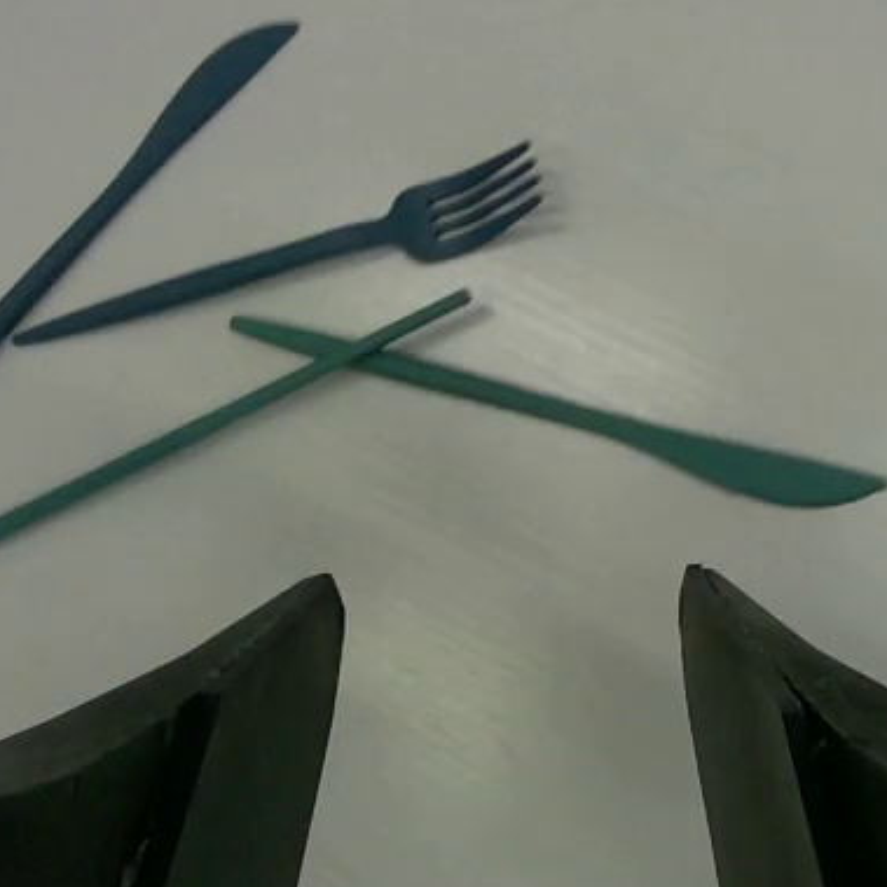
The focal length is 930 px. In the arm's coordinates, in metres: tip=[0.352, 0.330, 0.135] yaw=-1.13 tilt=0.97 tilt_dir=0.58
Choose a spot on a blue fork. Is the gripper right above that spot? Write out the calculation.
Blue fork: pixel (448, 218)
Going straight down, the gripper lands at: (602, 574)
Gap right in the picture: about -0.041 m
Gap up in the picture: about 0.100 m
Picture right, in the arm's axes = (cos(yaw), sin(yaw)) = (cos(-1.13), sin(-1.13)) = (0.427, -0.904)
Picture up, in the arm's axes = (-sin(yaw), cos(yaw)) = (0.904, 0.427)
Move = gap right * picture right + gap up * picture up = -0.041 * (0.427, -0.904) + 0.100 * (0.904, 0.427) = (0.073, 0.080) m
Goal = tip + move = (0.352, 0.330) + (0.073, 0.080) = (0.425, 0.410) m
Distance to move = sqrt(0.073^2 + 0.080^2) = 0.108 m
Lined up (within 0.02 m)? 0.108 >= 0.02, so no
